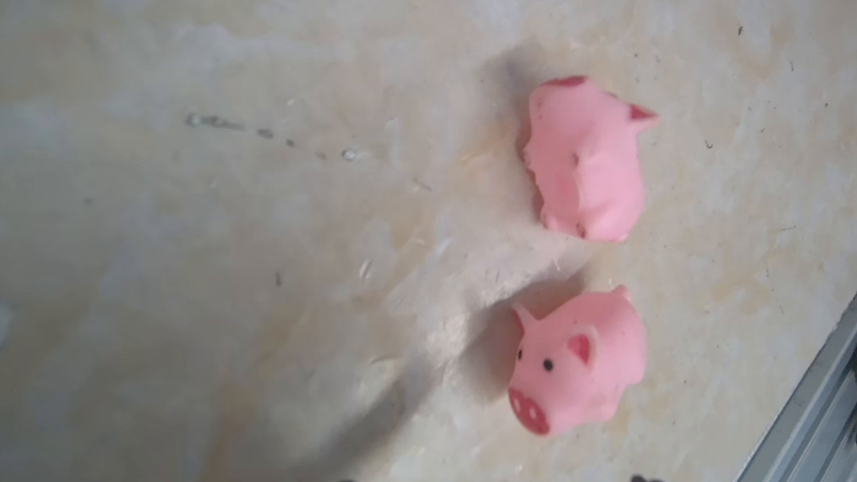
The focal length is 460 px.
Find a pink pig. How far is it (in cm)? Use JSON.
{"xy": [582, 356], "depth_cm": 11.8}
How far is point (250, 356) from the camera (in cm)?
10.1
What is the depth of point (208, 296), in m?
0.096
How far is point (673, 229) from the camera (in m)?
0.178
